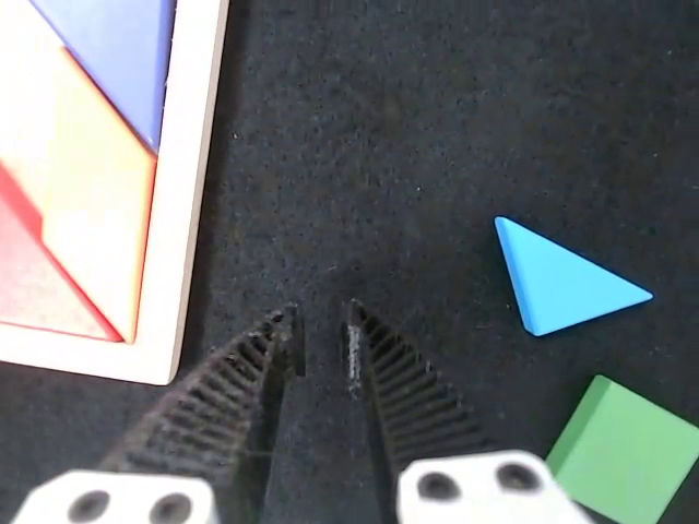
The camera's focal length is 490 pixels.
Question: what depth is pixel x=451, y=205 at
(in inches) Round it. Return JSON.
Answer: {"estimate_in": 5}

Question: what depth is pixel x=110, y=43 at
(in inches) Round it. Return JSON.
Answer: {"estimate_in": 5}

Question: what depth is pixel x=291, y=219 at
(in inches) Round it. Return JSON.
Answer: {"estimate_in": 5}

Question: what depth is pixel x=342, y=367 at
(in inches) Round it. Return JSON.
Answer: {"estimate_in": 6}

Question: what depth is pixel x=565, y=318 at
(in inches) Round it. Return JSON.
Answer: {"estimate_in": 5}

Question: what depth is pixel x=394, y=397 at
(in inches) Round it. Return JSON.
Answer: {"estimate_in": 4}

